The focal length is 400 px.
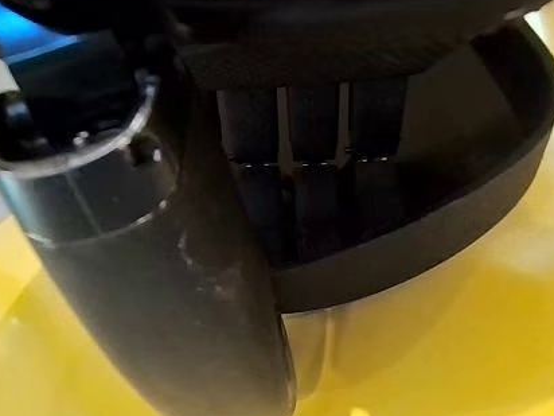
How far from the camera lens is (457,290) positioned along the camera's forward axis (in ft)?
0.383

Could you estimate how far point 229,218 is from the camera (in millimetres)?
63

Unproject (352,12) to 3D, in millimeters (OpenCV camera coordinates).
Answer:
(10, -25, 54)

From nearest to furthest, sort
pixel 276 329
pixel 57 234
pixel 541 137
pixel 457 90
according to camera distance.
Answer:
pixel 57 234, pixel 276 329, pixel 541 137, pixel 457 90

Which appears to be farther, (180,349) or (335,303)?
(335,303)

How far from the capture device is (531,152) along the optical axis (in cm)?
10.0

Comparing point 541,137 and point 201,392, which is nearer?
point 201,392

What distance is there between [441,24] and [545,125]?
66mm

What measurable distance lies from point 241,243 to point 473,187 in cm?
5.8

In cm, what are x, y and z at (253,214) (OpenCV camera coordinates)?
(-0.6, 0.2, 11.2)

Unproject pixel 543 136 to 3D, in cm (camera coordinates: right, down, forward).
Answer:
(6.7, -1.8, 10.4)

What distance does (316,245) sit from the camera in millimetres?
103

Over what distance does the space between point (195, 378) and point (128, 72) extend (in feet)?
0.162

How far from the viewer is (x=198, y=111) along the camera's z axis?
6.2 cm

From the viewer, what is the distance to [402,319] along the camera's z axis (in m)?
0.115

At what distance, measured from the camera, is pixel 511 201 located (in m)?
0.101

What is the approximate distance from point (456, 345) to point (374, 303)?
0.091 ft

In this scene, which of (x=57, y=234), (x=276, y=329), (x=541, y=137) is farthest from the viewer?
(x=541, y=137)

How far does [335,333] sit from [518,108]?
90 millimetres

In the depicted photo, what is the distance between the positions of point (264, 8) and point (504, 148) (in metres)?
0.102

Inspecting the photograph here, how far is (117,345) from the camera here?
0.210 feet

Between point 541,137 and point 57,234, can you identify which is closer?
point 57,234

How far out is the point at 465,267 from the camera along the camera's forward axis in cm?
12.3
